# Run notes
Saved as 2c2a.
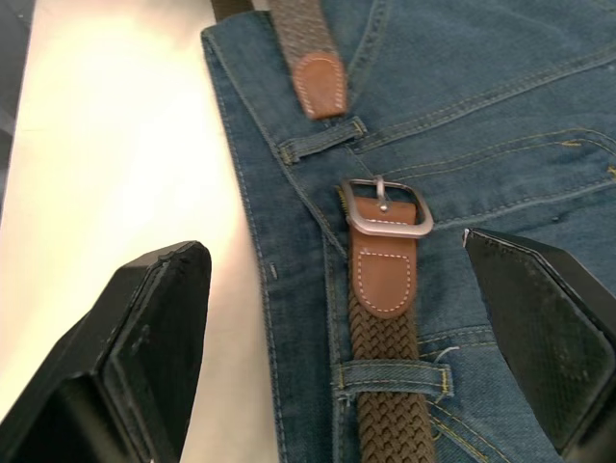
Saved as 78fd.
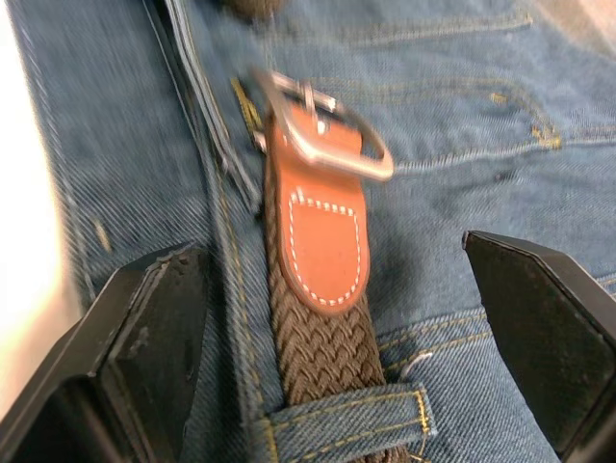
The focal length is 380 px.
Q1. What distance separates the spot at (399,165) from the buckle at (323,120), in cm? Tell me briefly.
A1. The distance is about 3.6 centimeters.

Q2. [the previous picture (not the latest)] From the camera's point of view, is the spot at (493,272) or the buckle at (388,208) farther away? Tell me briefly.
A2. That's the buckle at (388,208).

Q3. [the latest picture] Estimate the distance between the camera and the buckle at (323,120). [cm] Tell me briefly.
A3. That's 11.7 centimeters.

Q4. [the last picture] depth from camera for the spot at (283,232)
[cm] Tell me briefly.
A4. It's roughly 9.8 centimeters from the lens.

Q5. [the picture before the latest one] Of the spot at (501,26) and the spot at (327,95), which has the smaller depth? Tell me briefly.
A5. The spot at (327,95) is closest.

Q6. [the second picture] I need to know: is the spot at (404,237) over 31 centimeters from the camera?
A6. nope

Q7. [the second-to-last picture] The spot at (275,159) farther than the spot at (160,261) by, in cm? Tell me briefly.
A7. It's 13.9 centimeters farther away.

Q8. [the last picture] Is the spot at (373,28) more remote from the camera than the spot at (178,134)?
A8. yep

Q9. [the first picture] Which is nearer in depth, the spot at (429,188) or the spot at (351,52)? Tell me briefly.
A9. The spot at (429,188).

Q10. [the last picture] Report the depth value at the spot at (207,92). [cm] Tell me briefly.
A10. The spot at (207,92) sits about 11.3 centimeters away.

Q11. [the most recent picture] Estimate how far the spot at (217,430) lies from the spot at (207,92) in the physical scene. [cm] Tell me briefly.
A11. Best guess: 9.2 centimeters.

